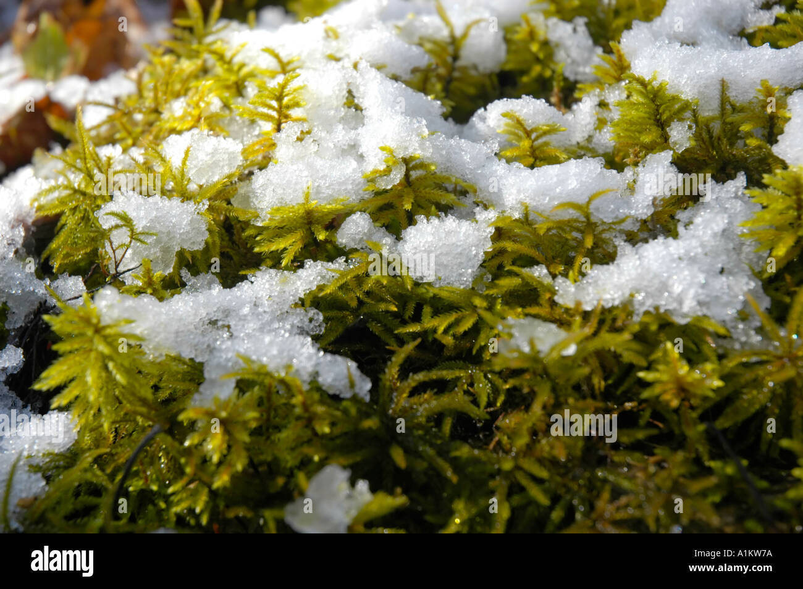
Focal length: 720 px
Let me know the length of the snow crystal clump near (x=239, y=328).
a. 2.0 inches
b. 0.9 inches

a. 2.0 inches

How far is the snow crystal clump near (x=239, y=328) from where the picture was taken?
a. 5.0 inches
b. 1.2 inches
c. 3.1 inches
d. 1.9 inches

a. 5.0 inches

